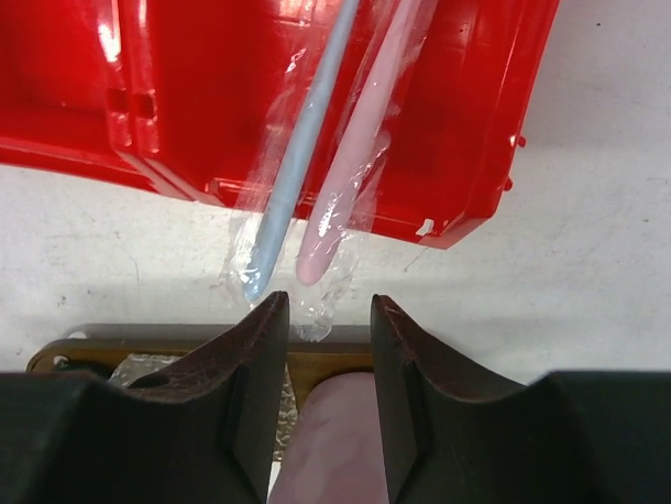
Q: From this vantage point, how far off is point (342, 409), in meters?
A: around 0.222 meters
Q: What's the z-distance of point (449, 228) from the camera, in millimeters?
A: around 161 millimeters
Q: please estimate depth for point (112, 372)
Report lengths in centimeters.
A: around 27.9 centimeters
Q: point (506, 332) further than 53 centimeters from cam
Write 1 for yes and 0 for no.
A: 0
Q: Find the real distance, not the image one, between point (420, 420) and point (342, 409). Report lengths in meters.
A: around 0.169 meters
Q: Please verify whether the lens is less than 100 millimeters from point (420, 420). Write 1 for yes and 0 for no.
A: 1
